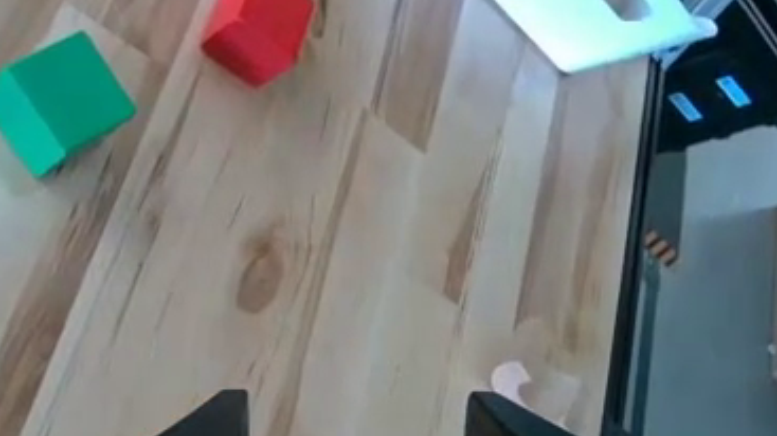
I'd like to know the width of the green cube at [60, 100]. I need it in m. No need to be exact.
0.04 m.
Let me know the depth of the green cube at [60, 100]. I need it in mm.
209 mm.
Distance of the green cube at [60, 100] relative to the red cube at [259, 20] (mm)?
87 mm.
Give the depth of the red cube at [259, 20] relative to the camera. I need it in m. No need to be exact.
0.26 m.
